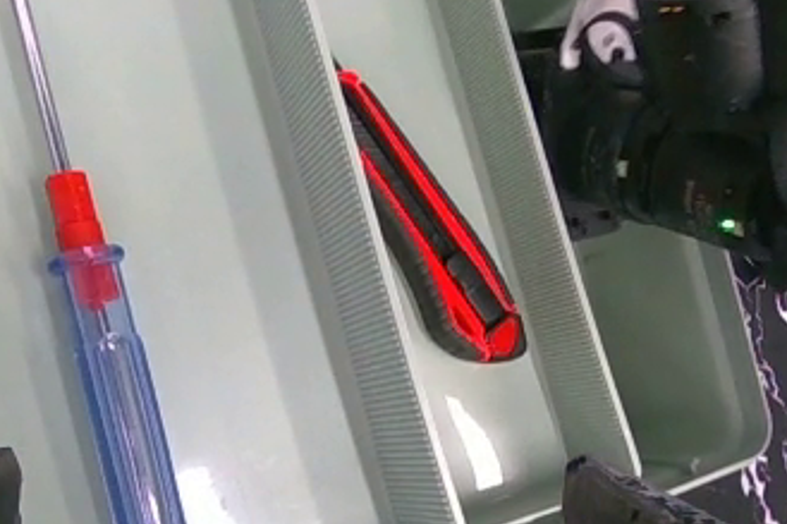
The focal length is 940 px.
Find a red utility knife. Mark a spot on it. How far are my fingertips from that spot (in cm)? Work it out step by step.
Where the fingertips would meet: at (285, 472), depth ≈ 14.9 cm
Red utility knife: at (472, 319), depth ≈ 39.7 cm
Ahead = object depth - fingertip depth = 39.7 - 14.9 = 24.8 cm
Right of the fingertips ≈ 7.6 cm
Down from the fingertips ≈ -3.3 cm
Straight-line distance = √(ahead² + right² + down²) = √(24.8² + 7.6² + (-3.3)²) = 26.1 cm
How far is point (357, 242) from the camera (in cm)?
29.5
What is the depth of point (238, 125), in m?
0.32
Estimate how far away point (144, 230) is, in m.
0.30
